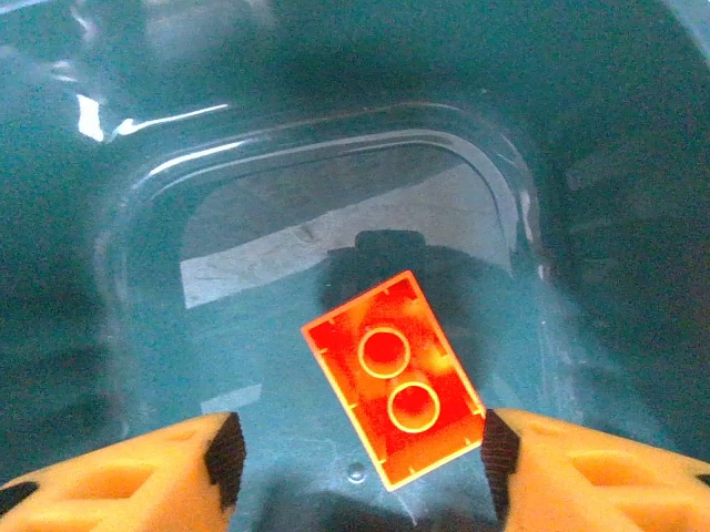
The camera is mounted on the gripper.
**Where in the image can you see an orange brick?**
(394,378)

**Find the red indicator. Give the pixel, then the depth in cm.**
I don't see any red indicator in this image.

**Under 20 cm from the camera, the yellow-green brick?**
I can't spot any yellow-green brick.

